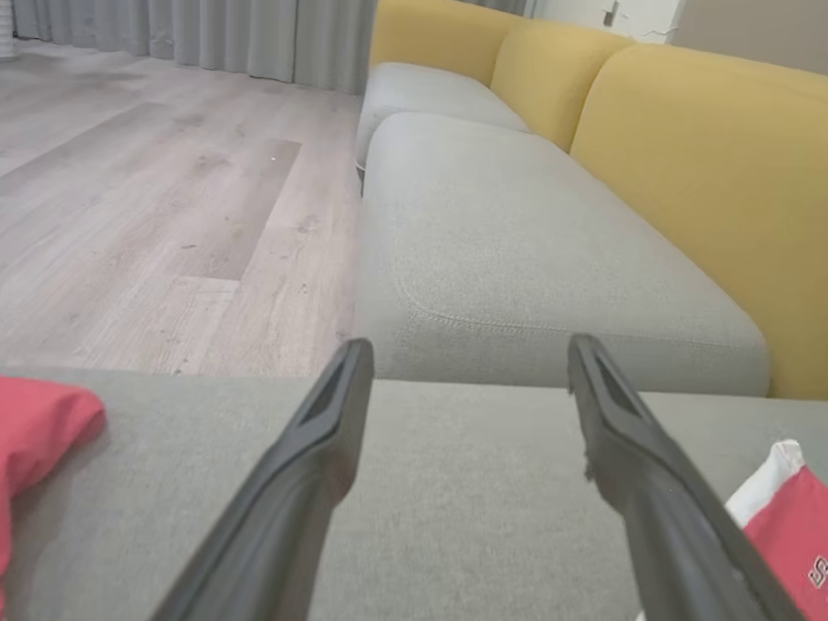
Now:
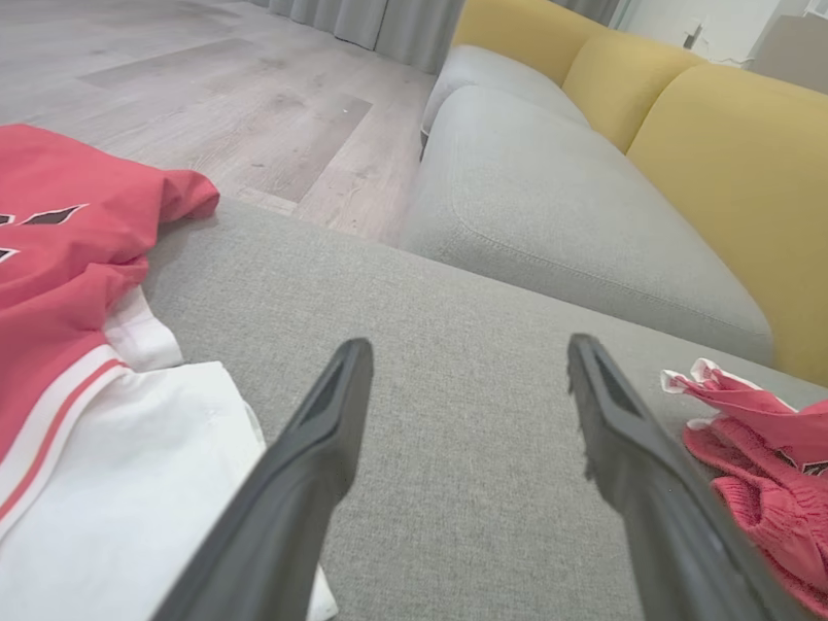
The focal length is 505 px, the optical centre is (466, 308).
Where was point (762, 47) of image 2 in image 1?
[683, 15]
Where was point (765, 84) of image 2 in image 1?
[703, 62]
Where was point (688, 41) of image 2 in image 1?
[607, 19]
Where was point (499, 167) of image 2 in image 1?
[443, 220]
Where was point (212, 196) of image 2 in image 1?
[94, 415]
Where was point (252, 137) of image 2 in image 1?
[178, 214]
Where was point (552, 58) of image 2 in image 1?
[474, 59]
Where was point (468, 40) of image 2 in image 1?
[386, 57]
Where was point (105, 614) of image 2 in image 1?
out of view
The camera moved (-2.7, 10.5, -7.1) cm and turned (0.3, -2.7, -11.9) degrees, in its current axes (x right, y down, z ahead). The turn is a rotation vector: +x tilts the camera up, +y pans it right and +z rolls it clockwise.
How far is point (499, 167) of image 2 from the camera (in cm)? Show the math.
Same point in image 1: (443, 220)
Lens distortion: small
With the camera's turn undone = (443, 220) rotated by (-0.3, 2.7, 11.9) degrees = (485, 222)
Parallax in y = 222 - 167 = 55 px
Pixels from centre = 222 - 308 = -86 px
Depth = (focal length * move down - pixels from centre * move ahead) / parallax = (505 * 10.5 - (-86) * (-7.1)) / 55 = (5302.5 - 610.6) / 55 = 4691.9 / 55 = 85.3 cm
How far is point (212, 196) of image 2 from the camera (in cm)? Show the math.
Same point in image 1: (94, 415)
Lens distortion: too large to triangulate
Depth ~ 37.6 cm
